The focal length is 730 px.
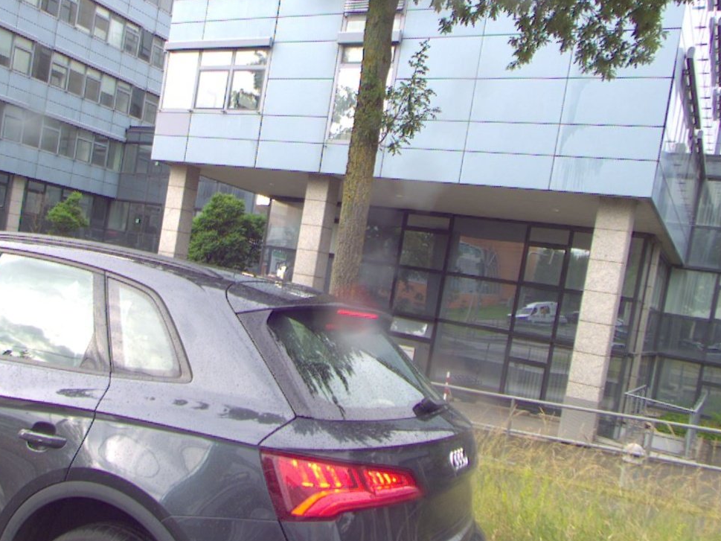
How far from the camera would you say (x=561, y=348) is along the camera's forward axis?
76.6 feet

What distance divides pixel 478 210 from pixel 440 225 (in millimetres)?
3536

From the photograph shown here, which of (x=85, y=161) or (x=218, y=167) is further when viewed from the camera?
(x=85, y=161)

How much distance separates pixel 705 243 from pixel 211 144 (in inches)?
771

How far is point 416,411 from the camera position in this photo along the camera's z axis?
271 centimetres

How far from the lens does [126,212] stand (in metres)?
44.5

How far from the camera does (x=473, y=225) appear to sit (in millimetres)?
24639

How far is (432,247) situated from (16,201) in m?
22.3

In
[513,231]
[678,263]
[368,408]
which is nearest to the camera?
[368,408]

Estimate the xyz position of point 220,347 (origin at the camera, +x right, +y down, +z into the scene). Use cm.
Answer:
(-46, 24, 237)

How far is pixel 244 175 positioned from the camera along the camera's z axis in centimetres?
2283

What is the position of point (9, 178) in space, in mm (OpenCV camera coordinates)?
(-18259, -4701, 36230)

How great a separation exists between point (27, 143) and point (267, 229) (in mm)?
17149

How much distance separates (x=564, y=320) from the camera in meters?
23.3

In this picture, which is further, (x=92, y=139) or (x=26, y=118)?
(x=92, y=139)

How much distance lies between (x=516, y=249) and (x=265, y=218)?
39.2 feet

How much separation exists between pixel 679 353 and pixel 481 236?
35.6ft

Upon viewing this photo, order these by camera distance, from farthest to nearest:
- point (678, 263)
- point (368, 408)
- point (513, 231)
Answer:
point (678, 263)
point (513, 231)
point (368, 408)

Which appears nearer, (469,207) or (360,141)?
(360,141)

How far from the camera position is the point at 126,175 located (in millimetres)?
42824

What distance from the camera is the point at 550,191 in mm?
17726

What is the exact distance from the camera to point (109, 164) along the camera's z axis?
156 feet

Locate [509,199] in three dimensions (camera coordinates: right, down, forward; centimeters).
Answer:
(371, -172, 1979)
